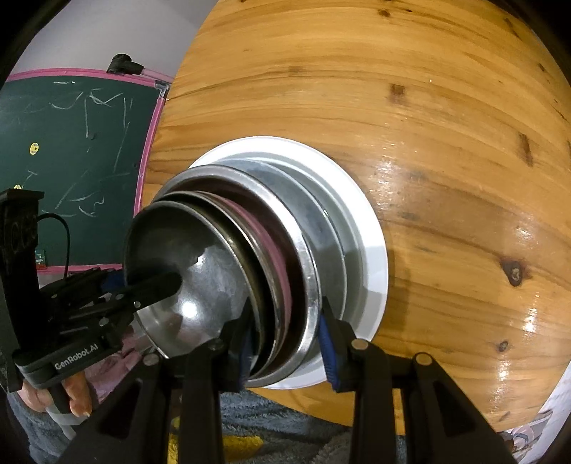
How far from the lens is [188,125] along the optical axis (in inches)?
8.24

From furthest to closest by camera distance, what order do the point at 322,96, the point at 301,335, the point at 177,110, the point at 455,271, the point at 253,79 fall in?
the point at 177,110 → the point at 253,79 → the point at 322,96 → the point at 455,271 → the point at 301,335

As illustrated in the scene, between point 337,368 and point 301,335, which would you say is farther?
point 301,335

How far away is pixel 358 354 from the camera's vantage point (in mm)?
70

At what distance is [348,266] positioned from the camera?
14.2 cm

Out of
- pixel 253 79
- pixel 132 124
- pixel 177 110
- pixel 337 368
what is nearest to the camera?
pixel 337 368

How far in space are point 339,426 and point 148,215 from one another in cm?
26.5

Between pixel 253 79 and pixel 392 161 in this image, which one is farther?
pixel 253 79

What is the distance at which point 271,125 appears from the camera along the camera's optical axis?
173 mm

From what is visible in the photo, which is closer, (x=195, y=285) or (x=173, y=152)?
(x=195, y=285)

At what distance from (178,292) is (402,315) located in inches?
6.78

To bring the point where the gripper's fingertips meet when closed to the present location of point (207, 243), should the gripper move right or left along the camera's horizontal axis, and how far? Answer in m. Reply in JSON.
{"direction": "left", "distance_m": 0.053}

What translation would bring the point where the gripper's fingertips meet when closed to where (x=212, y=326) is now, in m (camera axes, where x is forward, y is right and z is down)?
(0.013, -0.054, 0.021)

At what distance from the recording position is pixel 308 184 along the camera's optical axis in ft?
0.483

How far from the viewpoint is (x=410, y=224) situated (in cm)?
14.1

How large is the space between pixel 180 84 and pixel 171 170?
0.445ft

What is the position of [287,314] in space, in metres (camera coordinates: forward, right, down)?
(0.101, 0.000, 0.033)

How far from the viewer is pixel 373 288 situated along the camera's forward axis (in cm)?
13.6

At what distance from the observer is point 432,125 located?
0.124 metres

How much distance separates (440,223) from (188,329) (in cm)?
20.3

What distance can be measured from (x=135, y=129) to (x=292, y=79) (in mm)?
462

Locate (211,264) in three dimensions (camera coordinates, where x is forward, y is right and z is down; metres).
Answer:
(0.141, -0.050, 0.012)

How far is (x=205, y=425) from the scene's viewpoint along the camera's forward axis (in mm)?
40

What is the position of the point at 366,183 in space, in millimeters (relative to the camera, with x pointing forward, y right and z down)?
(150, 59, -46)

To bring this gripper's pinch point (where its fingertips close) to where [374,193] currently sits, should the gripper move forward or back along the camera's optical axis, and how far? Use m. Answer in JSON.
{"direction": "forward", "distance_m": 0.019}

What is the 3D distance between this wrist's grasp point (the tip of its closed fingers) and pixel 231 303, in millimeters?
39

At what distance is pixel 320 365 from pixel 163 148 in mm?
295
